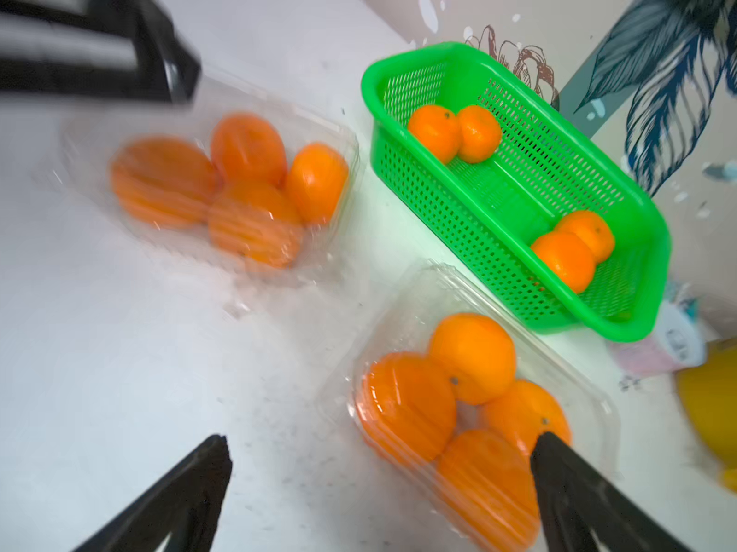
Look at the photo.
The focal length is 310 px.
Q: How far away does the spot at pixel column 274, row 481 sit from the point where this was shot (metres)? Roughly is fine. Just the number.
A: 0.23
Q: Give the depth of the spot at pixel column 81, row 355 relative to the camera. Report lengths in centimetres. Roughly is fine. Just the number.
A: 23
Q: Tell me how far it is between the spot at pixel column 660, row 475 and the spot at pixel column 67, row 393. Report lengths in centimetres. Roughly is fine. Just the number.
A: 54
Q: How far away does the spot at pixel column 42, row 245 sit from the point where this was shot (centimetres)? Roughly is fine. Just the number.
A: 26
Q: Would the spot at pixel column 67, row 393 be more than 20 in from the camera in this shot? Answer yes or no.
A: no
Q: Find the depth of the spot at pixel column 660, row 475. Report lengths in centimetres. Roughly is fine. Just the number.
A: 32
